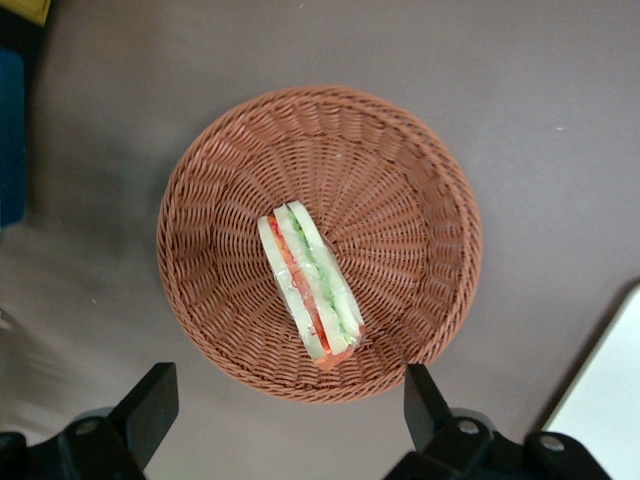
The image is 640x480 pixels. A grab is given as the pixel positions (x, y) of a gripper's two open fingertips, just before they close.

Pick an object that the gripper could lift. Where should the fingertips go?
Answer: [[277, 310], [358, 278]]

